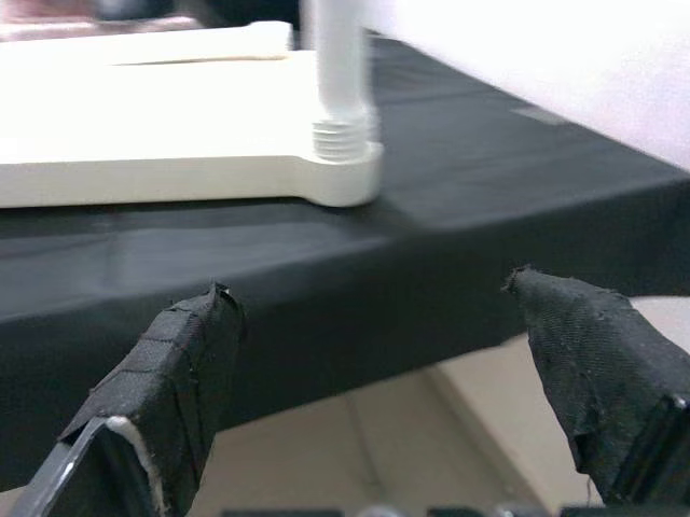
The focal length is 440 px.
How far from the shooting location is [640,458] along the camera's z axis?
0.065 meters

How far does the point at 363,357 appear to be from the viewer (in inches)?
11.96

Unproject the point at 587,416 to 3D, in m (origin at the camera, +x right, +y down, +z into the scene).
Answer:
(0.041, 0.028, 0.076)

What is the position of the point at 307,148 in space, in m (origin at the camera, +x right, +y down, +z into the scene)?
(-0.033, -0.083, 0.327)

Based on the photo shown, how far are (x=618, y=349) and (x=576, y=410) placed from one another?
17 mm

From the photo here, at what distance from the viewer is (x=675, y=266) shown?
1.237 feet

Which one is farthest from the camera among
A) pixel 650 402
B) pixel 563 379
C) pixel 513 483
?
pixel 513 483

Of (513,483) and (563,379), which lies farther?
(513,483)

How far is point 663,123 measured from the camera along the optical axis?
445 millimetres

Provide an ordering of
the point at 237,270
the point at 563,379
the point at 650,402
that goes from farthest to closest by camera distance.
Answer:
the point at 237,270
the point at 563,379
the point at 650,402

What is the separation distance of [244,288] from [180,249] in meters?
0.054

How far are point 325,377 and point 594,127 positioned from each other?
445 mm

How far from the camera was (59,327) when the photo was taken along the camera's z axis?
0.241 metres

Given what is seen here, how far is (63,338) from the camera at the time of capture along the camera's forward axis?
243 millimetres

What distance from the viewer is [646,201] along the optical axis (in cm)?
34.7

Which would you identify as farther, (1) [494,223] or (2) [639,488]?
(1) [494,223]

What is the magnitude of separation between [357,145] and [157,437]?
25.5 centimetres

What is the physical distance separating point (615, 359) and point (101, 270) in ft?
0.880

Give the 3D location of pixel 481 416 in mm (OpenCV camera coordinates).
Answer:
(252, 305, 850)

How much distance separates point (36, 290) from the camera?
0.243 metres

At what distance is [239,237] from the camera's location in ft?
0.954
